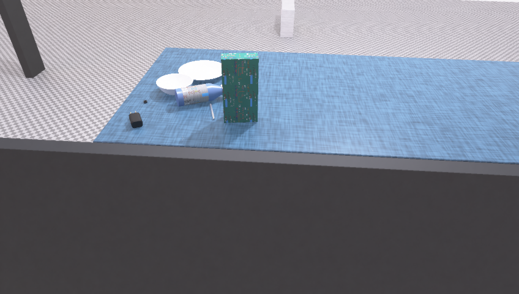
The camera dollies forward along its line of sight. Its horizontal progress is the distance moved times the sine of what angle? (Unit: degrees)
54°.
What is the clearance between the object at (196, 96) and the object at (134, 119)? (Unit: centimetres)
11 cm.
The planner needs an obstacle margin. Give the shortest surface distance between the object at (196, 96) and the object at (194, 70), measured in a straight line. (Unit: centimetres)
7 cm.
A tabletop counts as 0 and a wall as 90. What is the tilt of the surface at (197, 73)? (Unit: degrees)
0°.
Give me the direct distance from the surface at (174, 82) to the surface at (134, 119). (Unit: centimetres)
24 cm.
